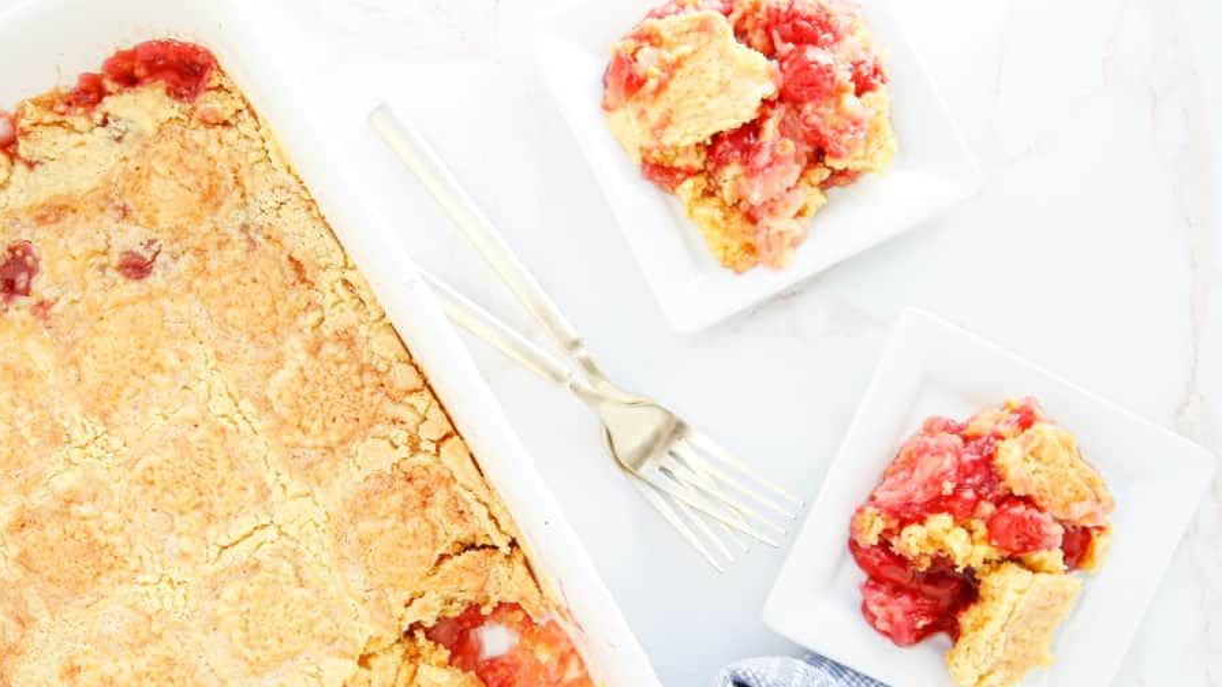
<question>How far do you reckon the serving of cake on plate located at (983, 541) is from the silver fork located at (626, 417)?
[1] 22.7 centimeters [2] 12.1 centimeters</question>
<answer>2</answer>
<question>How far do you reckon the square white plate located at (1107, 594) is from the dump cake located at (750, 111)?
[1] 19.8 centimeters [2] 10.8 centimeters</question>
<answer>1</answer>
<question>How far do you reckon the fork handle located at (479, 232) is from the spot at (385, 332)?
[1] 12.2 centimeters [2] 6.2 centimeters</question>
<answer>2</answer>
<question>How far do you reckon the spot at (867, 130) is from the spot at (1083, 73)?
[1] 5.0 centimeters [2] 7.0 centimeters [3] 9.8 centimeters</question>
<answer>3</answer>
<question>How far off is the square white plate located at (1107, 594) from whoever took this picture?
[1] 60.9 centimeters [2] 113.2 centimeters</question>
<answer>1</answer>
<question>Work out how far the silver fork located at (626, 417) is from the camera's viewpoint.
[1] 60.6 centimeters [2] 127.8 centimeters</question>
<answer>1</answer>
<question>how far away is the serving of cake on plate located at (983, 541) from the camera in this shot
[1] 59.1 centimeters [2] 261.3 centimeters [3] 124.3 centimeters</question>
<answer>1</answer>
